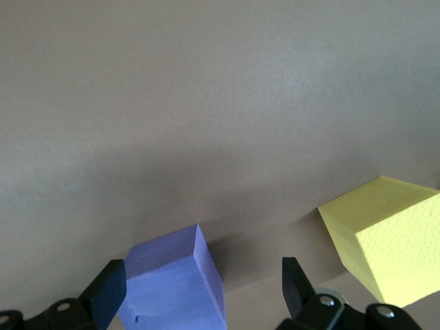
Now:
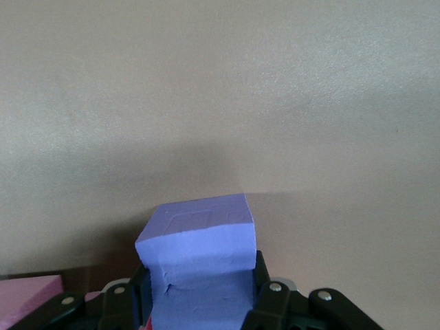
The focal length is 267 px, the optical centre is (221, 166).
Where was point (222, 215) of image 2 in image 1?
moved
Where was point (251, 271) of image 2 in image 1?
on the gripper
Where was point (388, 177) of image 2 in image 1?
hidden
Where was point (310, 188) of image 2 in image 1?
hidden
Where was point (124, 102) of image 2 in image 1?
out of view
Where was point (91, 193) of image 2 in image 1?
out of view
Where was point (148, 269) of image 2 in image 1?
on the gripper
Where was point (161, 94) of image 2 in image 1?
out of view
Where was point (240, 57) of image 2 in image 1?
[5, 226]
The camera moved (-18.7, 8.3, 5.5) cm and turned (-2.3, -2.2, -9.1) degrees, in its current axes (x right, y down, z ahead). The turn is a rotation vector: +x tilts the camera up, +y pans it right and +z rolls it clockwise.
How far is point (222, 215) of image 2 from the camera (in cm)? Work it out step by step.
Match in image 1: it moved, so can't triangulate
Estimated depth ≈ 14.3 cm
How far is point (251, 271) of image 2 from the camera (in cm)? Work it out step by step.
Match in image 1: it moves with the camera, so can't triangulate
Estimated depth ≈ 13.1 cm
